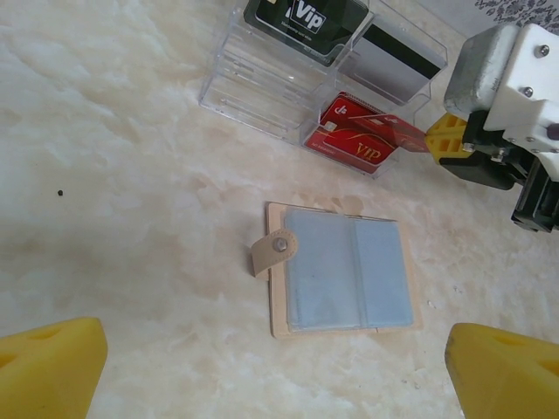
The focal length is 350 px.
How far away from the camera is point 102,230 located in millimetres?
212

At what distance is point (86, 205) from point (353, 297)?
20.9 centimetres

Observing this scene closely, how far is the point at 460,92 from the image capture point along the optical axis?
0.169 meters

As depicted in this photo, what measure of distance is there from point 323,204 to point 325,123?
2.86 inches

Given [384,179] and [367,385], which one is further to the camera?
[384,179]

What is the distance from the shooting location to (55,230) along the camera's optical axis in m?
0.199

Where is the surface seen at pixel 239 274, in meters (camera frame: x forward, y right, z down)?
(0.248, -0.024, 0.045)

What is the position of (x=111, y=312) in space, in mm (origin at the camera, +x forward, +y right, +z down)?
(199, -95, 59)

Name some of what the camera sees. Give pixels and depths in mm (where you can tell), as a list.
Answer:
- black card (306, 17): 272 mm
- red card (397, 132): 316 mm
- clear tray (253, 83)
- table (132, 175): 233 mm
- card holder (341, 266): 286 mm

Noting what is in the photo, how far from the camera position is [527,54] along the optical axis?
153mm

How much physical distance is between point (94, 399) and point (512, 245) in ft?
1.667

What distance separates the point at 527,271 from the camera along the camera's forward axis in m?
0.459

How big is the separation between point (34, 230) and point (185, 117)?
0.133 m

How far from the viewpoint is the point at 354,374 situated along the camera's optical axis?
0.879 ft

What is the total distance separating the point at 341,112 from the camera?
0.301m

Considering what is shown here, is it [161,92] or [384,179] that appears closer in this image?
[161,92]

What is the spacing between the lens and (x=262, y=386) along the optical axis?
22.9 cm

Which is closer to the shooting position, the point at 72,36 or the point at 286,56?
the point at 72,36
